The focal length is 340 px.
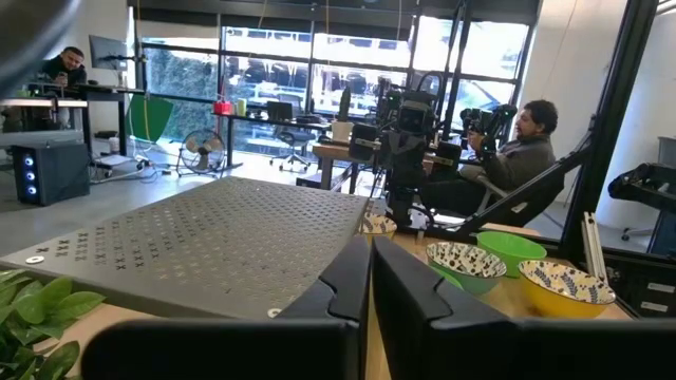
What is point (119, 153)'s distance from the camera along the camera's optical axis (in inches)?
176.33

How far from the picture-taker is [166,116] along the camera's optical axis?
4.816 m

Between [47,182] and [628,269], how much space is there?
3877mm

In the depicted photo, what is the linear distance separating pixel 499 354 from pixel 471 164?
2498 mm

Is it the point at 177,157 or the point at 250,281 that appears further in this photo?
the point at 177,157

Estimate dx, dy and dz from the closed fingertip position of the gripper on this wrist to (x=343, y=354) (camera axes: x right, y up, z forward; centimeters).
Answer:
(-1.0, 0.2, -7.4)

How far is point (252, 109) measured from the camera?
4575 mm

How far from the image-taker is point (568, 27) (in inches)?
144.89

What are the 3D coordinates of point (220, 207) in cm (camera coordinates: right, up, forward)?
(-13.4, -1.5, 38.2)

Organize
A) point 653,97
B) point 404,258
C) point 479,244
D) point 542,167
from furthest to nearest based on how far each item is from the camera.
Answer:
point 653,97
point 542,167
point 479,244
point 404,258

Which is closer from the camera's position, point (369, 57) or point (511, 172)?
point (511, 172)

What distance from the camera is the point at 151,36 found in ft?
15.138

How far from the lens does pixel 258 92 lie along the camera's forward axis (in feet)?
14.978

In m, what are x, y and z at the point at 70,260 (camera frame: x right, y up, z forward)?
(-0.193, -0.048, 0.242)

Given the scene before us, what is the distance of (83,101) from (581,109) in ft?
17.509

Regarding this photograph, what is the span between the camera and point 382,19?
13.665 feet

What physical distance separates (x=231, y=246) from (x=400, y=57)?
4.377 m

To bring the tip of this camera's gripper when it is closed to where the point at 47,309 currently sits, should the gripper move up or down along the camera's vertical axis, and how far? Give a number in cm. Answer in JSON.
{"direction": "down", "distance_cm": 5.3}

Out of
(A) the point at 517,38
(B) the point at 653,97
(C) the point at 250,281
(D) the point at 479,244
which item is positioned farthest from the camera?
(A) the point at 517,38

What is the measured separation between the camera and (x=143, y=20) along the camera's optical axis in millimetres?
4584

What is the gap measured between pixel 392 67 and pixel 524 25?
5.142 ft

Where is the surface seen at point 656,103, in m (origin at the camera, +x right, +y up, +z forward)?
(3.121, 0.886, 3.343)

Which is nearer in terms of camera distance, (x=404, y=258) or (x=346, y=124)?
(x=404, y=258)

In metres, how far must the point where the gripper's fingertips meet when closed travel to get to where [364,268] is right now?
0.029

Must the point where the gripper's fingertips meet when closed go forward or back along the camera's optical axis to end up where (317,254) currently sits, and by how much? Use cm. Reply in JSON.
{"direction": "forward", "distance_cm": 18.3}

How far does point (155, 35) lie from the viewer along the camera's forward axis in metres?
4.602

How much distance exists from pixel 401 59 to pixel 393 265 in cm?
453.2
